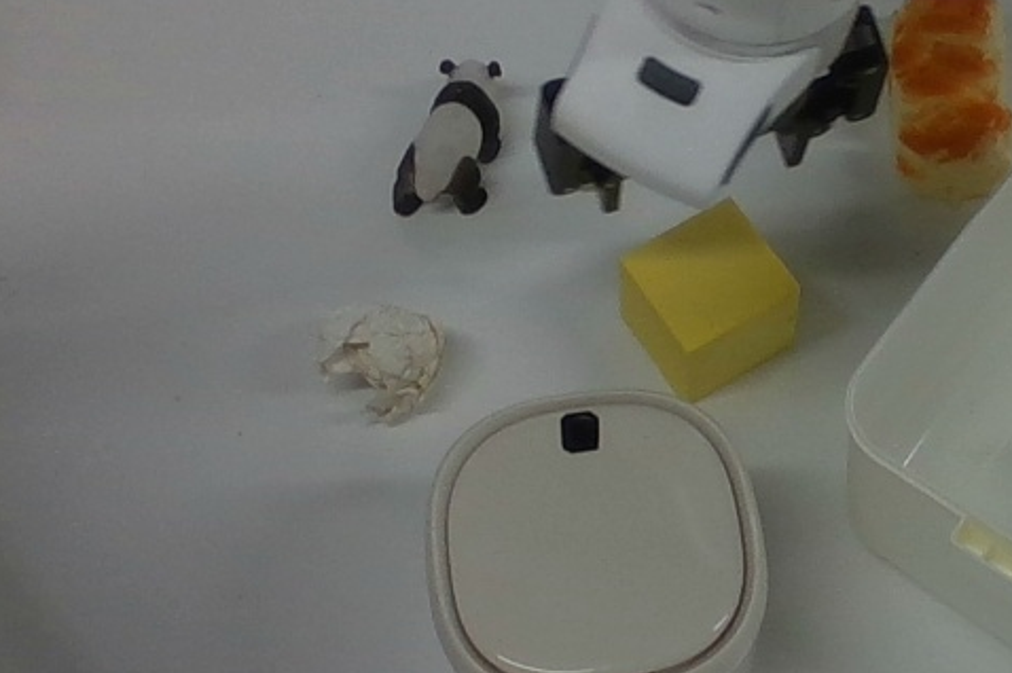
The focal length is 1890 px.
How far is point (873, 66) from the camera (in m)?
0.77
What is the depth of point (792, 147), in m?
0.84
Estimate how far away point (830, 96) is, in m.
0.81
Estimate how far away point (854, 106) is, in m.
0.81
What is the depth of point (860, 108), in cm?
81.1
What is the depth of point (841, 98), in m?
0.81
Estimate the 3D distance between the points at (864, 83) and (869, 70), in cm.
1.5
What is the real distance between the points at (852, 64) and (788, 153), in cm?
8.6
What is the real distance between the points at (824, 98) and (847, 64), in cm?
3.8
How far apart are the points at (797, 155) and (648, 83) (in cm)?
21.4
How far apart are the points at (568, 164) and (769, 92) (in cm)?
15.1
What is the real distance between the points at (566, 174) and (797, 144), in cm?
11.5
